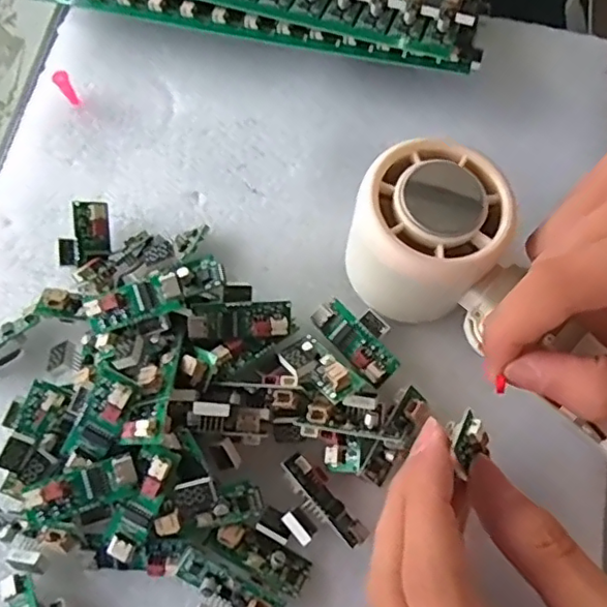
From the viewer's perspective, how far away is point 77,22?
0.304 m

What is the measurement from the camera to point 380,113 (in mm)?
286

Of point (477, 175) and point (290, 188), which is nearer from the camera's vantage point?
point (477, 175)

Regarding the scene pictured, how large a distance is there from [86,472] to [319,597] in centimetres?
9.3

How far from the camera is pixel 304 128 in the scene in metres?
0.285

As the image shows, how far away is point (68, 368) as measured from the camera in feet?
0.755

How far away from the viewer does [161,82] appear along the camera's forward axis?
0.296 meters

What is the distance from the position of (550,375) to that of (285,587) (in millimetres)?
116

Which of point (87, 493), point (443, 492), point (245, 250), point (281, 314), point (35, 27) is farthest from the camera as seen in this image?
point (35, 27)

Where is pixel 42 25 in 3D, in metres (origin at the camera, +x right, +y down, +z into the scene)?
(-0.144, -0.155, 0.340)

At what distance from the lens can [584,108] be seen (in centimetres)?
29.2

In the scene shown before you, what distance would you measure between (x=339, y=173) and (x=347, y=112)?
0.035 metres

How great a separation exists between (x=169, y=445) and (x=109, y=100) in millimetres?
174

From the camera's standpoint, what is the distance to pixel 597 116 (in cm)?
29.1

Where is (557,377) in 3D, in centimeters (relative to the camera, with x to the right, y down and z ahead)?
(8.1, 2.4, 19.1)

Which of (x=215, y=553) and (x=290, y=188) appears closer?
(x=215, y=553)

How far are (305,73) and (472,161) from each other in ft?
0.380

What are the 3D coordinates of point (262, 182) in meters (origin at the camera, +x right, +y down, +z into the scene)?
(-0.019, -0.055, 0.275)

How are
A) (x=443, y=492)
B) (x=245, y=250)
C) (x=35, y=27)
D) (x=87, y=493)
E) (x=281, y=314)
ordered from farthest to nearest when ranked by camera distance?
(x=35, y=27), (x=245, y=250), (x=281, y=314), (x=87, y=493), (x=443, y=492)

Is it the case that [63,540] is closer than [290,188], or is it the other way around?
[63,540]

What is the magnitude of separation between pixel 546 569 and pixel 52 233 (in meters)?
0.229

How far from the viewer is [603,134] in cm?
28.8

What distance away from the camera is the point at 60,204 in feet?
0.894
